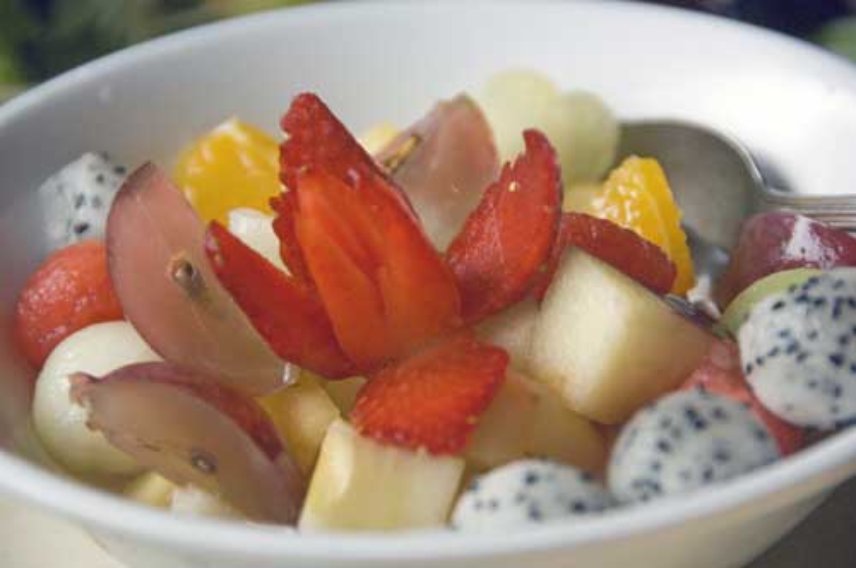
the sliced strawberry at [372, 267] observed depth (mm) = 249
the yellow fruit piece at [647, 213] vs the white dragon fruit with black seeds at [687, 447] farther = yellow fruit piece
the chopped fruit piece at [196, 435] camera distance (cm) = 23.8
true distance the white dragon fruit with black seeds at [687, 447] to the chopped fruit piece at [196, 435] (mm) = 57
